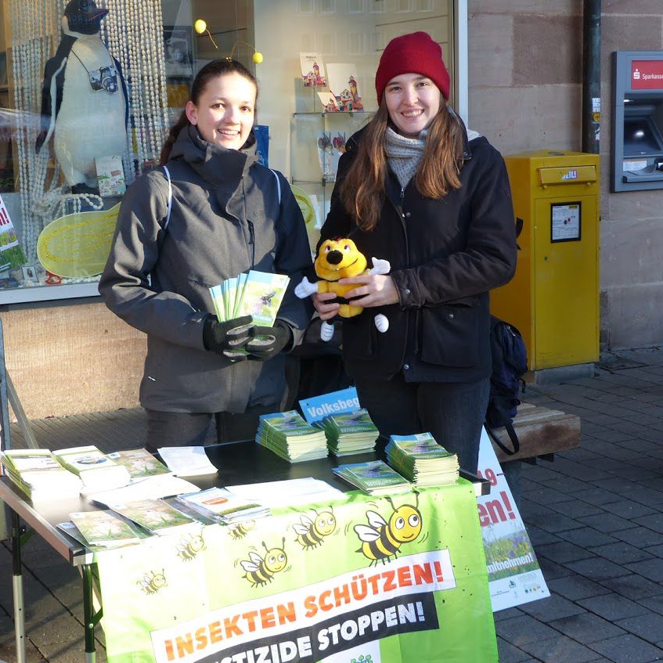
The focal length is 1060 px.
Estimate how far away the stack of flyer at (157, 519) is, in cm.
257.6
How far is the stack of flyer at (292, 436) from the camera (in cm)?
313.5
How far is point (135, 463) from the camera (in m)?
3.03
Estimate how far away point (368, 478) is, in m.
2.85
